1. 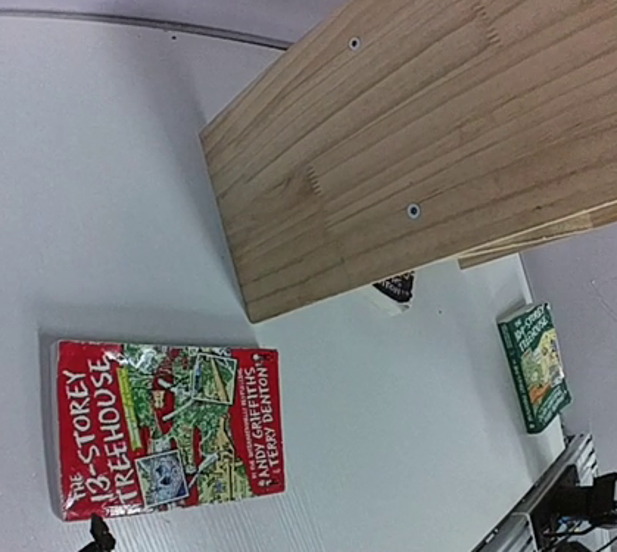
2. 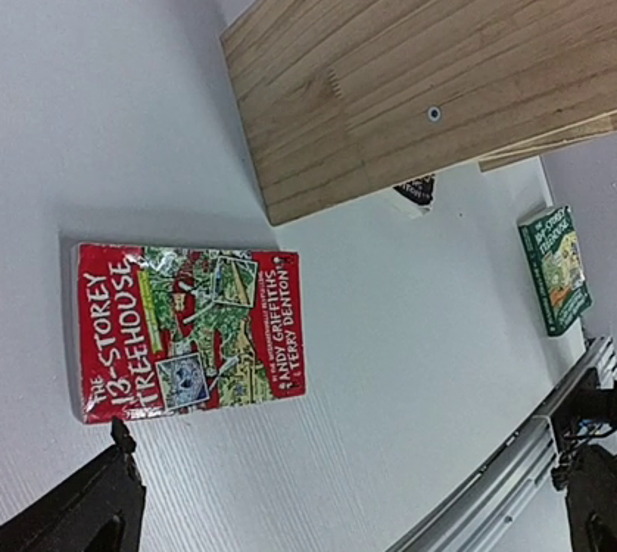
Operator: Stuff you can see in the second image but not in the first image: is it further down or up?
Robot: down
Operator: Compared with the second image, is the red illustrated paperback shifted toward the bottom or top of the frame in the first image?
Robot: bottom
